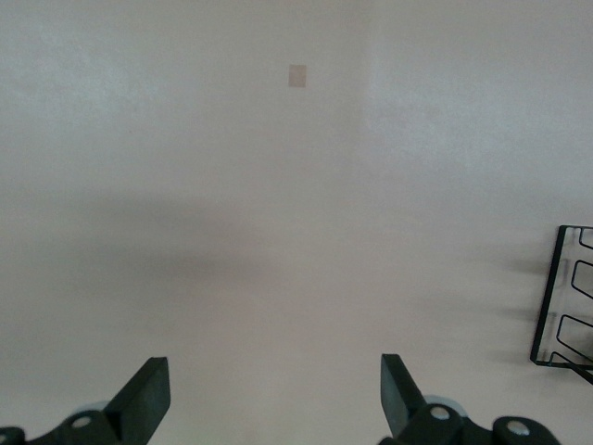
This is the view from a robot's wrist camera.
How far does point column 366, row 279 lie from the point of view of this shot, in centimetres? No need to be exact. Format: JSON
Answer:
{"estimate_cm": 56}
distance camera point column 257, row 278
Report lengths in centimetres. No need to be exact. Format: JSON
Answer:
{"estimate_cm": 56}
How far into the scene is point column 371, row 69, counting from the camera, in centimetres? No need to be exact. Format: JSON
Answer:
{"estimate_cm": 50}
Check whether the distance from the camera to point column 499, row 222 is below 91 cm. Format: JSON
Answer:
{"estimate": true}
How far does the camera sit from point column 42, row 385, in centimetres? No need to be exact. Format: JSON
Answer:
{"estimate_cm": 60}
